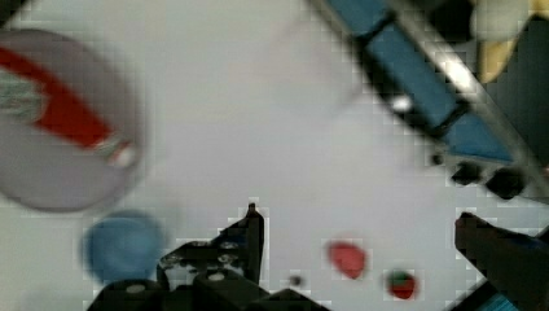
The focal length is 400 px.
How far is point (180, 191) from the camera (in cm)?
55.8
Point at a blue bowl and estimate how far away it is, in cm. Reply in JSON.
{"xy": [122, 242], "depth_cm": 53.8}
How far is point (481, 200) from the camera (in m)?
0.552
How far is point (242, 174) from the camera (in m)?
0.561
